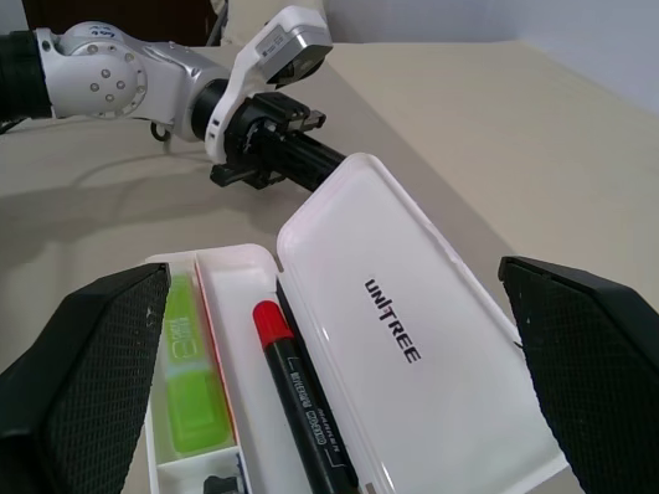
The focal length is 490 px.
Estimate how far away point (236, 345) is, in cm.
28.5
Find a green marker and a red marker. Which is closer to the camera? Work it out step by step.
Green marker: pixel (195, 395), depth: about 24.5 cm
Red marker: pixel (322, 451), depth: about 22.2 cm
Depths: 22.2 < 24.5
Answer: red marker
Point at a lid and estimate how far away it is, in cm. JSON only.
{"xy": [421, 368], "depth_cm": 22.5}
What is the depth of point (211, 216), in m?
0.39
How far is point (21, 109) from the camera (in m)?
0.33
